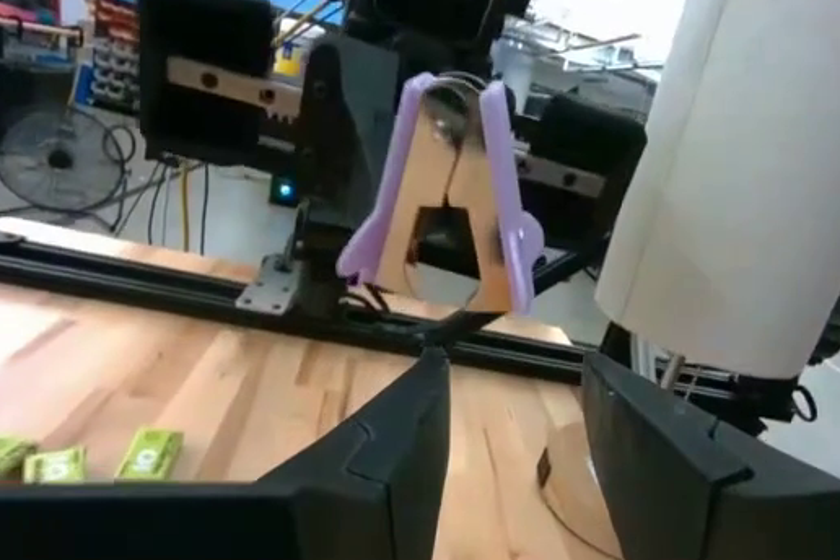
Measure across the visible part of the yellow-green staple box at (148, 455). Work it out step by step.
True size ~ 3.1 cm
Opposite edges: (128, 447), (172, 465)
Apparent size = sqrt((172 - 128)**2 + (465 - 447)**2) = 48 px
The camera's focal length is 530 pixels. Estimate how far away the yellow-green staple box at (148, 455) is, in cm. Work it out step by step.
Distance = focal length * true size / apparent size = 530 * 3.1 / 48 = 34.2 cm
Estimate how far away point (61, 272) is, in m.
0.530
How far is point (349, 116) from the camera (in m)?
0.169
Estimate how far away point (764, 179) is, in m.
0.300
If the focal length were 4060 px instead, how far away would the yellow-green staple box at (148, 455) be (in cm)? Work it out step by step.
Distance = focal length * true size / apparent size = 4060 * 3.1 / 48 = 262.2 cm
